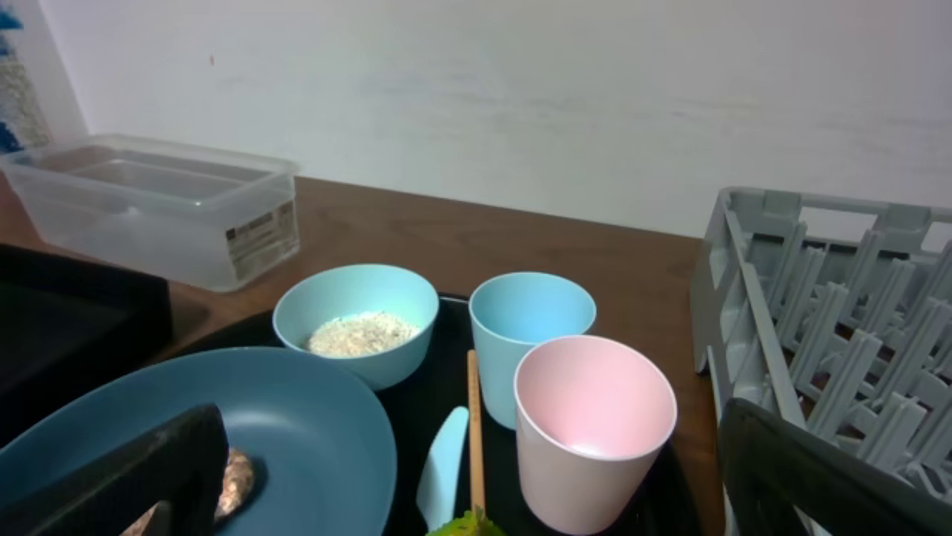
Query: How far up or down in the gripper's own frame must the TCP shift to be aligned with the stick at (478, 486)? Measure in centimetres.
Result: Down: 15.4 cm
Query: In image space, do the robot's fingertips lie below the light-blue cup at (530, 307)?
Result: Yes
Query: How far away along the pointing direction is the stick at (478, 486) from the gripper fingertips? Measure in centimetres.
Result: 12.3 cm
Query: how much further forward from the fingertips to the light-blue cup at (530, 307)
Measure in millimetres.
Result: 212 mm
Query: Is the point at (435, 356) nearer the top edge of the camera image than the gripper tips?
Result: Yes
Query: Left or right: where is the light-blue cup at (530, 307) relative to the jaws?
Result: Right
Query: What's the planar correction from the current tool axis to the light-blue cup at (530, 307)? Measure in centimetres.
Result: Right: 3.8 cm, down: 8.9 cm
